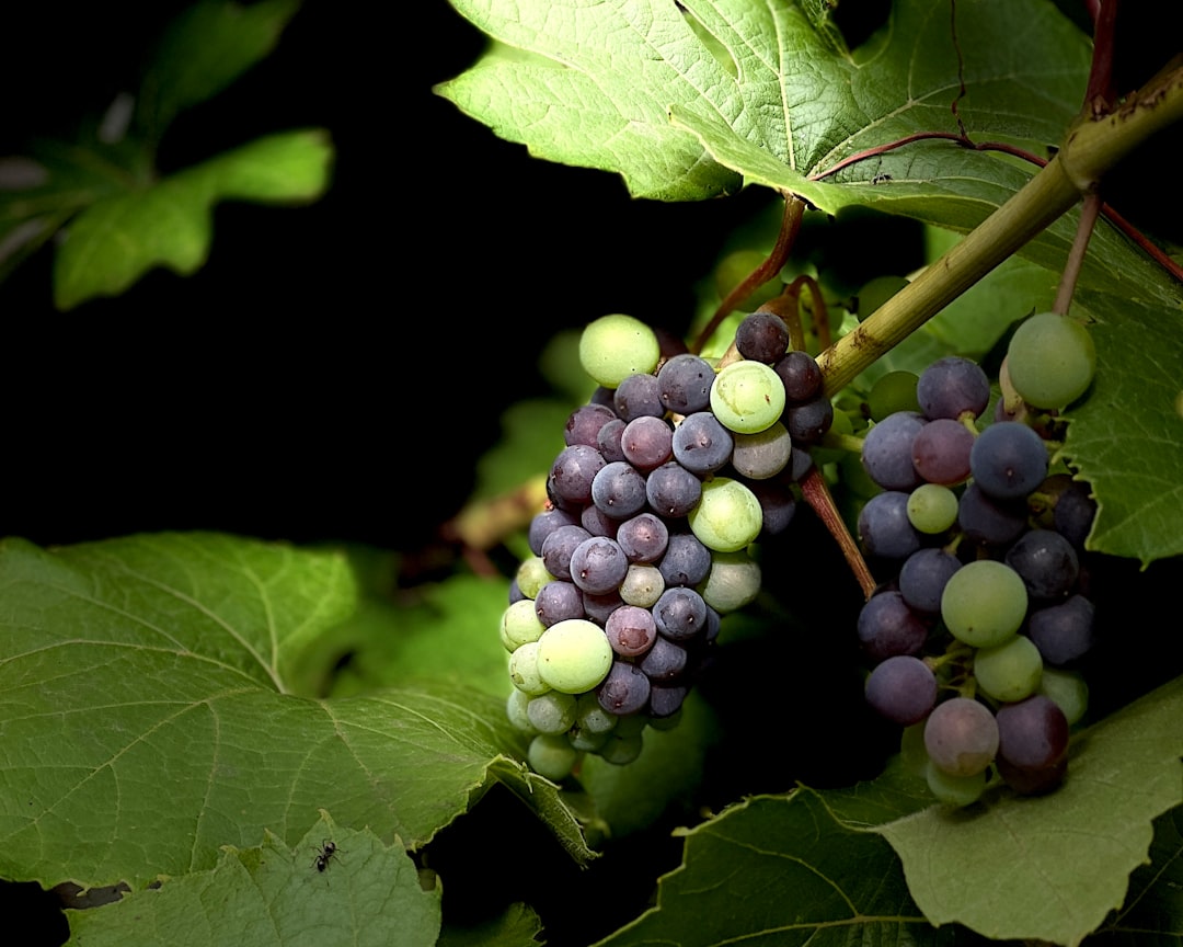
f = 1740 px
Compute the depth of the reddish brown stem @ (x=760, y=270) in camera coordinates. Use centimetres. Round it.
35 cm

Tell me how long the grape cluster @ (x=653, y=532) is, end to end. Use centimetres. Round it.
9 cm

